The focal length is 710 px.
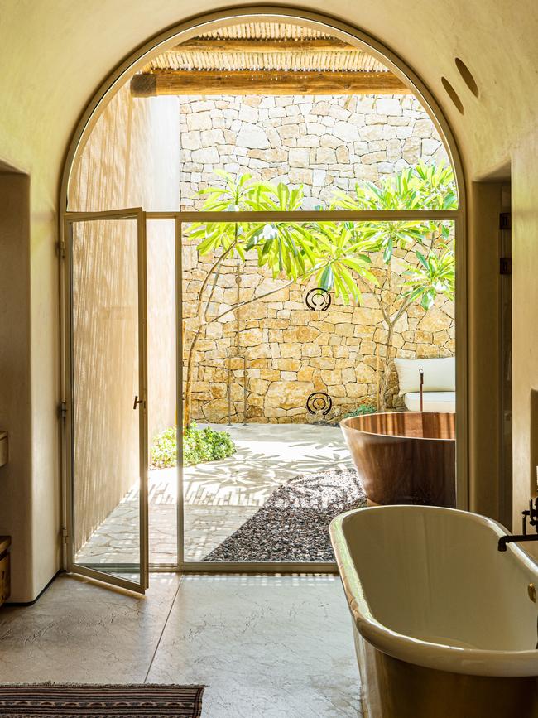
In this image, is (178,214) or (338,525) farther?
(178,214)

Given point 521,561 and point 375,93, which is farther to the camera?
point 375,93

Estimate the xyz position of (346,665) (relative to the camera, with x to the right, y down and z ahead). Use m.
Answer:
(0.31, 1.24, 2.86)

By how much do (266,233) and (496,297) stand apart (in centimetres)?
133

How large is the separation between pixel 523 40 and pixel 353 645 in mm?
2491

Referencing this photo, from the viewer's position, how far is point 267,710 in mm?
2504

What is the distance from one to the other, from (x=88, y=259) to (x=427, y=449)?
218cm

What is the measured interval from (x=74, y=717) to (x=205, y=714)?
453 mm

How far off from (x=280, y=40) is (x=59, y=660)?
375cm

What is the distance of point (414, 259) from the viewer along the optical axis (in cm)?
405

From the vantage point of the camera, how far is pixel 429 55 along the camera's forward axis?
3.55 meters

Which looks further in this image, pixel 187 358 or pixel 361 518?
pixel 187 358

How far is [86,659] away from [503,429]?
2.41m

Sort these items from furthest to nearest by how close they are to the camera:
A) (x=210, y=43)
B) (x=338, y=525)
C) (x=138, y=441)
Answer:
1. (x=210, y=43)
2. (x=138, y=441)
3. (x=338, y=525)

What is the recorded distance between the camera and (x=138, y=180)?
573cm

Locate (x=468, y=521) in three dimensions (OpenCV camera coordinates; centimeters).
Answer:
(84, 68, 296)

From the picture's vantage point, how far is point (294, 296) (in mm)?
4035

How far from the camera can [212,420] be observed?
159 inches

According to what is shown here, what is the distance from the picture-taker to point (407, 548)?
3080 millimetres

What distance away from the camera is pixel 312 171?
15.9 ft

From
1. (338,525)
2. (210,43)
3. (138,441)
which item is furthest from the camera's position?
(210,43)

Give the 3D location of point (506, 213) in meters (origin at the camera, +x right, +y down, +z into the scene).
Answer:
(1.29, -0.79, 3.83)

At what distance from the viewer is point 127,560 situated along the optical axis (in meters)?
3.84
